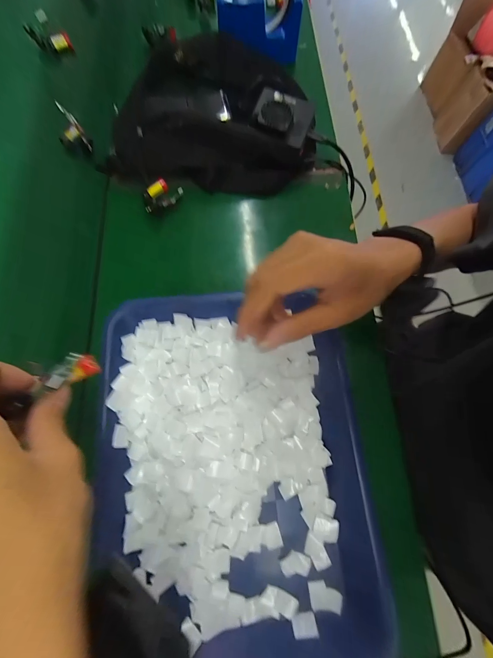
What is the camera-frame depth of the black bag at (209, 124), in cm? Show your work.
Edge pixels: (113, 123), (314, 123)
Actual size across the view ~ 27.9 cm
Apparent size = 314 - 113 = 201 px
Focal length ~ 270 px
Depth = focal length * actual size / apparent size = 270 * 27.9 / 201 = 37.5 cm
